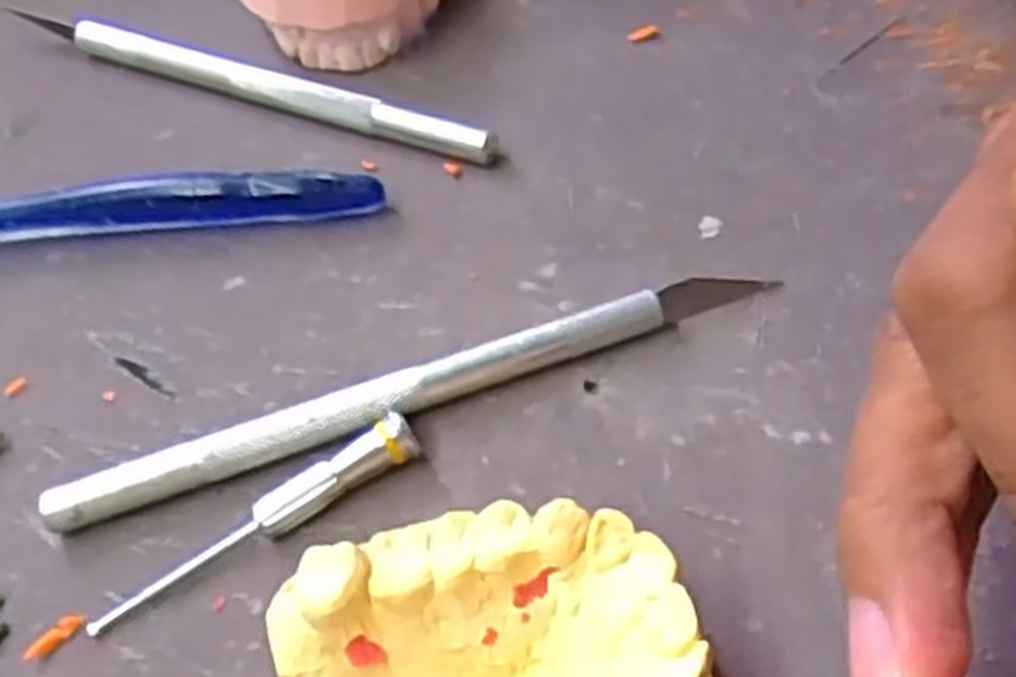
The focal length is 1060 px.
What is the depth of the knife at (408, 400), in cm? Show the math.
Edges: (38, 516), (756, 279)
Physical size across the view ≈ 14.1 cm
Apparent size = √((756 - 38)² + (516 - 279)²) = 756 px
Distance = focal length × physical size / apparent size = 1060 × 14.1 / 756 = 19.8 cm
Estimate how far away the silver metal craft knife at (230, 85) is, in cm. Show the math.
Edges: (11, 11), (499, 147)
Physical size across the view ≈ 12.3 cm
Apparent size = √((499 - 11)² + (147 - 11)²) = 507 px
Distance = focal length × physical size / apparent size = 1060 × 12.3 / 507 = 25.7 cm
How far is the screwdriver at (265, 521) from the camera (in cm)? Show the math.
Edges: (86, 626), (414, 432)
Physical size across the view ≈ 6.6 cm
Apparent size = √((414 - 86)² + (626 - 432)²) = 381 px
Distance = focal length × physical size / apparent size = 1060 × 6.6 / 381 = 18.4 cm
